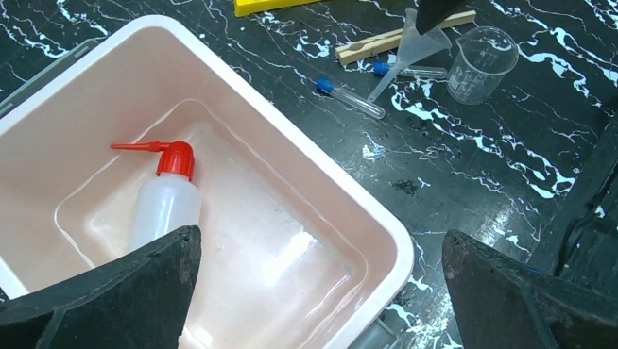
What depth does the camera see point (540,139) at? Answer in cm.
Looks like 44.4 cm.
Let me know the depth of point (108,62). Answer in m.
Its depth is about 0.328 m.
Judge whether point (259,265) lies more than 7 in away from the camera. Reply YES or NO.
YES
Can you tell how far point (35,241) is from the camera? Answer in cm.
Around 33.0 cm.
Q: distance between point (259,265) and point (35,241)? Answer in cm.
Somewhere around 18.9 cm.
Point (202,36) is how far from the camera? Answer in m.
Around 0.500 m.
